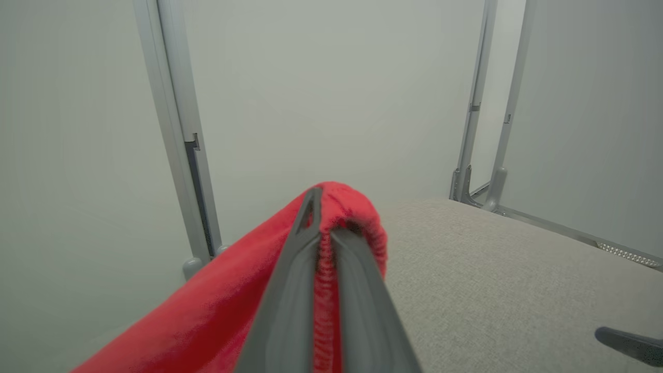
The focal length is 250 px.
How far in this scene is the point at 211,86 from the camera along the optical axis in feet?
1.55

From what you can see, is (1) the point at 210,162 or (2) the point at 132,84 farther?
(1) the point at 210,162

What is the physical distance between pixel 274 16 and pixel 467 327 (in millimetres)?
582

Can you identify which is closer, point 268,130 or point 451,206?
point 451,206

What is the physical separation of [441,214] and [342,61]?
412 mm

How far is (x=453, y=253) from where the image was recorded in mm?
337

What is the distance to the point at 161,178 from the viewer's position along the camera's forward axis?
461 millimetres

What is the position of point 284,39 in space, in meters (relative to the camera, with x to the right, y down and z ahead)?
(-0.095, -0.290, 0.516)

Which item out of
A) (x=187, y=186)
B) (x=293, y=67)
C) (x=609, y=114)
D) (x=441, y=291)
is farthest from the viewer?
(x=609, y=114)

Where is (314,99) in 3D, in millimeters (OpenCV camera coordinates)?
(-38, -190, 597)

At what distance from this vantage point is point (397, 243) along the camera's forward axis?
36.0 centimetres

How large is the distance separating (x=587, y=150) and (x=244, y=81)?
0.91 m

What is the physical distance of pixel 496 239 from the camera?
368 millimetres

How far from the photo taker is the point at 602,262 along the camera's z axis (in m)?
0.32

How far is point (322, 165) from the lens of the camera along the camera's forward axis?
66.8 cm

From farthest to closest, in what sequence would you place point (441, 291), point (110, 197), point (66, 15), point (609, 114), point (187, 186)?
1. point (609, 114)
2. point (187, 186)
3. point (110, 197)
4. point (66, 15)
5. point (441, 291)

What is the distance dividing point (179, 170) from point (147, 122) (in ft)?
0.33

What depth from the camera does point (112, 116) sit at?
0.39 metres

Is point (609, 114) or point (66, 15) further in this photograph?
point (609, 114)

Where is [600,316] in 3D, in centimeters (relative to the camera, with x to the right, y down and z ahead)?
(27.8, 14.1, 24.2)

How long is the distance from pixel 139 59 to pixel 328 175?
458mm

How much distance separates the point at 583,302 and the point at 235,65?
62.1cm

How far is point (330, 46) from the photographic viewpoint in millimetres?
574
